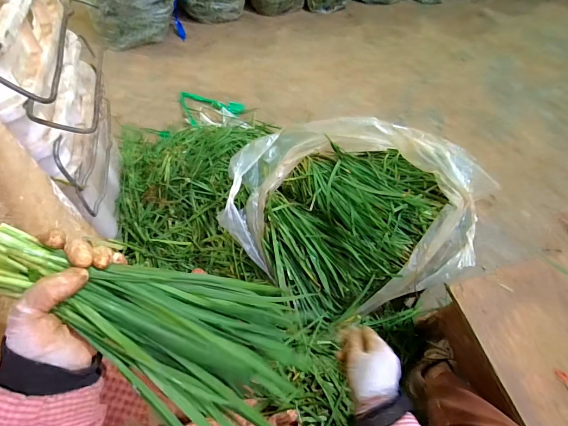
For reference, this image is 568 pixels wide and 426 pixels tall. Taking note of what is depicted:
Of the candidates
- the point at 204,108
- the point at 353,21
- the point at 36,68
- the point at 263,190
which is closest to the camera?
the point at 36,68

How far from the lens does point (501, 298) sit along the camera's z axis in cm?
57.7

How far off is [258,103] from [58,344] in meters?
1.164

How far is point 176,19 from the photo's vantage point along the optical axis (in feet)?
4.766

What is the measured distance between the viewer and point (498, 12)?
5.135 feet

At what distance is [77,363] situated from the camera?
25.6 centimetres

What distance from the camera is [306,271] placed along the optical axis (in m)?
0.784

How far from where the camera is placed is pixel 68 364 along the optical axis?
250mm

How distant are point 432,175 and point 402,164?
8.9cm

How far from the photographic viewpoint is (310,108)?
1229 mm

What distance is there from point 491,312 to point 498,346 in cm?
5.7

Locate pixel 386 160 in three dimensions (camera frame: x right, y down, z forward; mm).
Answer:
(269, -138, 843)

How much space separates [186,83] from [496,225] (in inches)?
48.69

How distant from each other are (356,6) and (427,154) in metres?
1.259

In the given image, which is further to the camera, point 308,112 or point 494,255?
point 308,112

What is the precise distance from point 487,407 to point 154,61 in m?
1.539

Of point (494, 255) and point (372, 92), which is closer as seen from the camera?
point (494, 255)

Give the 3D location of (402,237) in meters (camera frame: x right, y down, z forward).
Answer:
(0.279, 0.057, 0.758)

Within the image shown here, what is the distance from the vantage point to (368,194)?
792 millimetres

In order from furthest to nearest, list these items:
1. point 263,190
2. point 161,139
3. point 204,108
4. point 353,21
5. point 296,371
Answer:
point 353,21 → point 204,108 → point 161,139 → point 263,190 → point 296,371

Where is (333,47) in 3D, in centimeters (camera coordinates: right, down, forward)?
(23.0, -76.8, 148.3)

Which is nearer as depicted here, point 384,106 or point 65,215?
point 65,215

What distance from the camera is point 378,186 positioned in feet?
2.596
